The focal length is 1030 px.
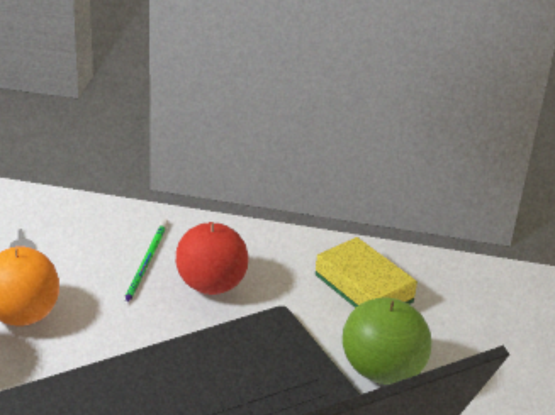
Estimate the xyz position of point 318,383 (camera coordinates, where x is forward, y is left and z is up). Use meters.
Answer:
(0.964, -0.035, -0.158)

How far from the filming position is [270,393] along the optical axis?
949 millimetres

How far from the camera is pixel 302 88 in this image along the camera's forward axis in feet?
7.759

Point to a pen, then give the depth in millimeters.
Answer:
(146,260), 1094 millimeters

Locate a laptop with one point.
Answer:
(202, 409)

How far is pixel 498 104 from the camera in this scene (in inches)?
91.01

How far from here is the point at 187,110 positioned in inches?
96.40

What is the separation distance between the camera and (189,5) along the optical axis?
2287 mm

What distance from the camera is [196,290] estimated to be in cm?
105.3

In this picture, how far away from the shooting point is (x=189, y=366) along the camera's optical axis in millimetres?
968

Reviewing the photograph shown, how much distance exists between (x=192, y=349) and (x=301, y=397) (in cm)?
11.2

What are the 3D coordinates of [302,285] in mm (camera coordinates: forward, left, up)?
(1093, -25, -80)

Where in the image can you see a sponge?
(364, 273)

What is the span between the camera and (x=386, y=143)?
2412mm
